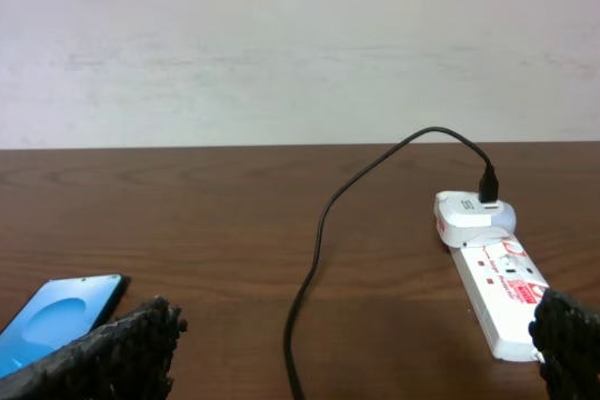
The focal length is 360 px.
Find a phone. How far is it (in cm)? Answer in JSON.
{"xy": [71, 306], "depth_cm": 30.9}
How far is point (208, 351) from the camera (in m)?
0.279
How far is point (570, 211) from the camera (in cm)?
43.5
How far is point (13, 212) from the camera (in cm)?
45.5
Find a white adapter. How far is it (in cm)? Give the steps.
Location: (506, 283)
Endpoints: (463, 192), (537, 357)
Span in the image = sqrt((537 - 463)**2 + (357 - 192)**2) = 181 px
True span ~ 15.6 cm
Depth = focal length * true span / span in the image = 360 * 15.6 / 181 = 31.0 cm
